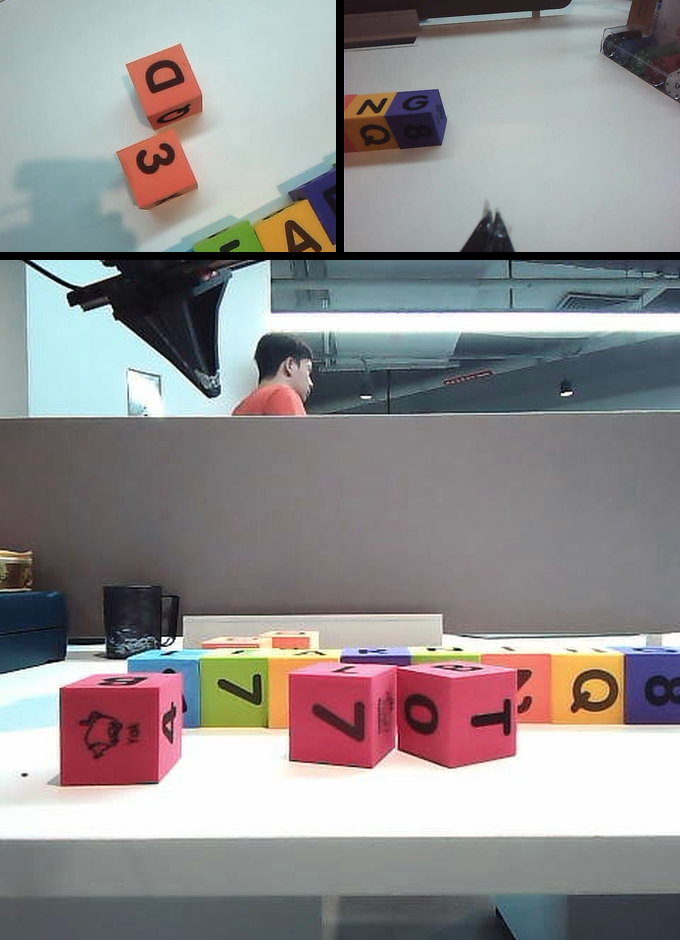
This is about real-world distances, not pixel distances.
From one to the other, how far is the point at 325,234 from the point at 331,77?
0.523 feet

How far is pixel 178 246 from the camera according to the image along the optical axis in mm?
340

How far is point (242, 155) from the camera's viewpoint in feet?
1.160

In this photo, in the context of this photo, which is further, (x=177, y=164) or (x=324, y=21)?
(x=324, y=21)

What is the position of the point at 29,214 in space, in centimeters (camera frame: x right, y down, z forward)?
(-12.5, 8.1, 35.9)

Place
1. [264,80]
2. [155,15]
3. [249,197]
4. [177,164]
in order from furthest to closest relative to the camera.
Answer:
[155,15] > [264,80] > [249,197] > [177,164]

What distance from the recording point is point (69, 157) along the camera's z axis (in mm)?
368

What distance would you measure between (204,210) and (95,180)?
0.105 metres

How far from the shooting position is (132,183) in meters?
0.306

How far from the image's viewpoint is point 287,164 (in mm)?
348

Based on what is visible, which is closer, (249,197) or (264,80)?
(249,197)

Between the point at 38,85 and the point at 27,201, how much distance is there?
0.112 m

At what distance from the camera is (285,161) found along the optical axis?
34.8 centimetres

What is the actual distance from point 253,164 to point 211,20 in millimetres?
151

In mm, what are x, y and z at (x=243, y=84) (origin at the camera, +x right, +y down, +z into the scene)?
(73, -41, 370)

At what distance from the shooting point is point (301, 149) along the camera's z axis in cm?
35.0

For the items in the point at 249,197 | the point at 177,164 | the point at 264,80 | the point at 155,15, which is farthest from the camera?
the point at 155,15

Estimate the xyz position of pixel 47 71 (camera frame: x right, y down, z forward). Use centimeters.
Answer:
(-11.7, -5.3, 39.1)

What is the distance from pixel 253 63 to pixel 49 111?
20.3cm

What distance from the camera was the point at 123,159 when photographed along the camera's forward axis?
31.1 cm

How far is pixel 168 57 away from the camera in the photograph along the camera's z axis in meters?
0.328

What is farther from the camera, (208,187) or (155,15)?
(155,15)

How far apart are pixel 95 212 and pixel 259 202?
0.151m
